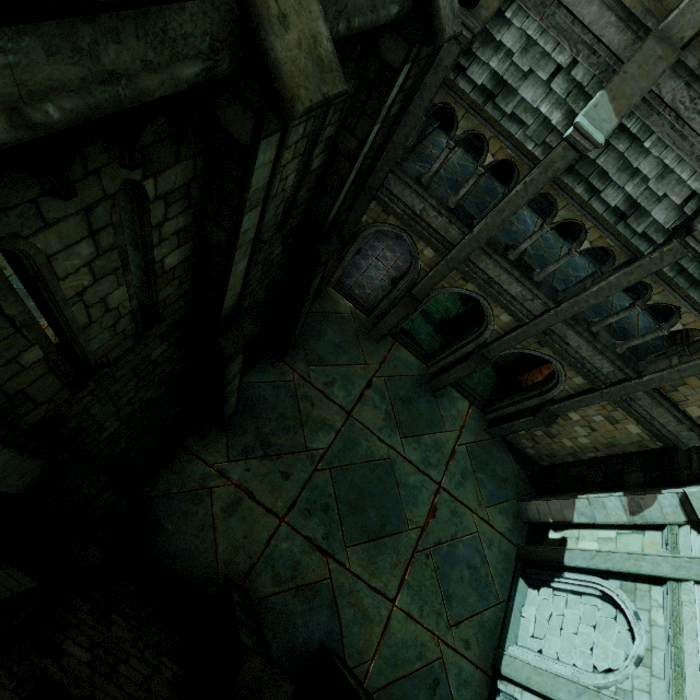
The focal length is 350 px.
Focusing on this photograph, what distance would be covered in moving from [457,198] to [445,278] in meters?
2.52

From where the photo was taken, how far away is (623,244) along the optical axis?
807 centimetres

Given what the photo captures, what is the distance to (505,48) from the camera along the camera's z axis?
7.25 metres

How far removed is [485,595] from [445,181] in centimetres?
1415

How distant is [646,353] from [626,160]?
835cm

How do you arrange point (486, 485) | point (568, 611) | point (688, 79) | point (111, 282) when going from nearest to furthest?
point (111, 282)
point (688, 79)
point (568, 611)
point (486, 485)

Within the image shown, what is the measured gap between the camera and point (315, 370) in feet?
41.7

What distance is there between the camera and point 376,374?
45.0 feet

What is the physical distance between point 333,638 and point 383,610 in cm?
166

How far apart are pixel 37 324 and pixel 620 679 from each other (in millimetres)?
13600

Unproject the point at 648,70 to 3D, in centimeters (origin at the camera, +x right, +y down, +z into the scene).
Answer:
(561, -526, 659)

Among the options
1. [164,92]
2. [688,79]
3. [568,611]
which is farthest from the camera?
[568,611]

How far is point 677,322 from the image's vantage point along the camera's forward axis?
8.85 metres

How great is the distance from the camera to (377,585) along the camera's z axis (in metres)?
10.6

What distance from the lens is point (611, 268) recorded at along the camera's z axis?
874 centimetres

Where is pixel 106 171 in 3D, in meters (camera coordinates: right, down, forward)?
(-1.80, -1.32, 2.58)

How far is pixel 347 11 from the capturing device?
3365 millimetres

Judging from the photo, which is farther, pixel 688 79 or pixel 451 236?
pixel 451 236

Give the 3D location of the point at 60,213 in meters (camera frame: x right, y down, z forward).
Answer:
(-2.07, -0.97, 2.50)

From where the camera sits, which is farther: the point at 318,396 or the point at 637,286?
the point at 637,286

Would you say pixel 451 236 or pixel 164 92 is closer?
pixel 164 92

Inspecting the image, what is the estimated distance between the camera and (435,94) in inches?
306

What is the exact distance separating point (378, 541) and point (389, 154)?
11.4 metres
